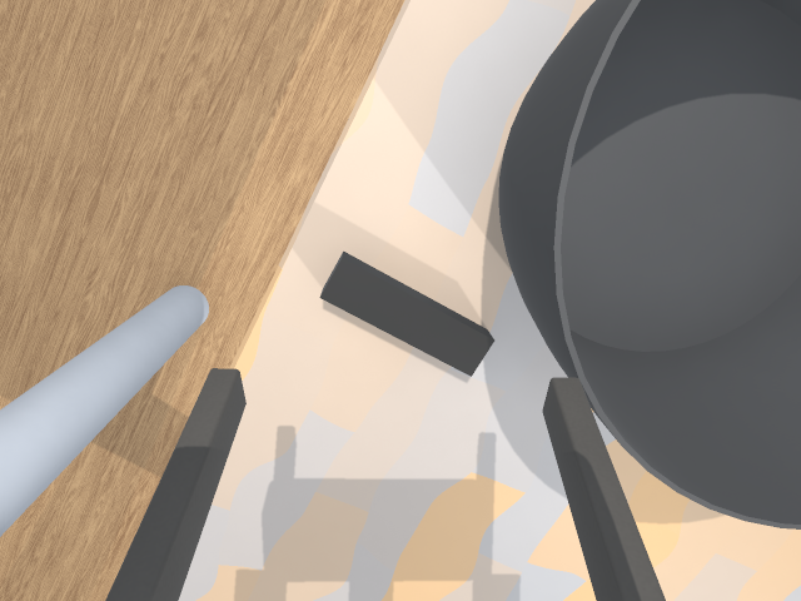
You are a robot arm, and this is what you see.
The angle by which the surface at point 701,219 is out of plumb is 90 deg.
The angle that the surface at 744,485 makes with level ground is 87 deg.
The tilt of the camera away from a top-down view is 16 deg.
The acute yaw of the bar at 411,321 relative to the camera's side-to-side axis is 30 deg.
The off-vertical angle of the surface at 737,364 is 11 deg.
